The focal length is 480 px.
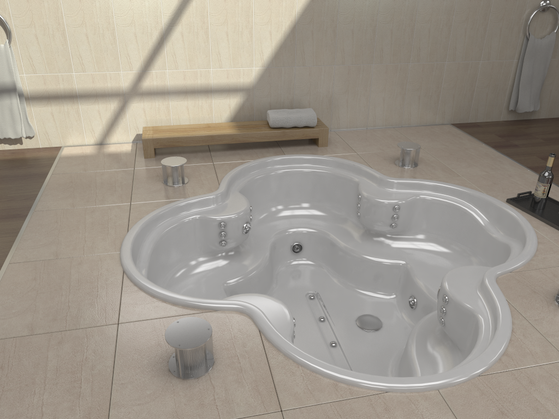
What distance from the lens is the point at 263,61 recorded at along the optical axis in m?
3.45

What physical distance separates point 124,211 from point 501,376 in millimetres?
1905

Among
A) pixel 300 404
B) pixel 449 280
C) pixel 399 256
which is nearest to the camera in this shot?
pixel 300 404

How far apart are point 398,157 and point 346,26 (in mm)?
1026

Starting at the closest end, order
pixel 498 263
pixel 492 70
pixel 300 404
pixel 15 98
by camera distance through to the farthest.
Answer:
pixel 300 404 → pixel 498 263 → pixel 15 98 → pixel 492 70

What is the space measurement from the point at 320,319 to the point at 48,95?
7.58 feet

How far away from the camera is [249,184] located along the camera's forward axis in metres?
3.07

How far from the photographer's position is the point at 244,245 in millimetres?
2961

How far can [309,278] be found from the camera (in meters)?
3.13

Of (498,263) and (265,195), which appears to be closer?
(498,263)

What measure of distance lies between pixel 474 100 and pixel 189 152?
236 cm

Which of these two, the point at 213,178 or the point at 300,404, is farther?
the point at 213,178

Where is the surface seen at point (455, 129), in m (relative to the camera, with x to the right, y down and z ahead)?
(1.41, -0.64, 3.89)

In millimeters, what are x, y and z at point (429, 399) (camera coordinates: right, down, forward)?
(461, 585, 1488)

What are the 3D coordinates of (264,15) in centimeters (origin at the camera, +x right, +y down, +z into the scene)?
(-10, -133, 331)

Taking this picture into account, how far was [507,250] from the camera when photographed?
247cm

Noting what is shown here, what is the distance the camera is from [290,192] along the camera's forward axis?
3.31 m

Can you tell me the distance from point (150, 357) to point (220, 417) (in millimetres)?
355

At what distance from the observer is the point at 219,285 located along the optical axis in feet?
8.70

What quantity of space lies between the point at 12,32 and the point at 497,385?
3.25 m

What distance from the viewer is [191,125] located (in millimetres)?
3434

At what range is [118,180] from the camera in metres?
2.90

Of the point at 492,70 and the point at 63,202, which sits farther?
the point at 492,70
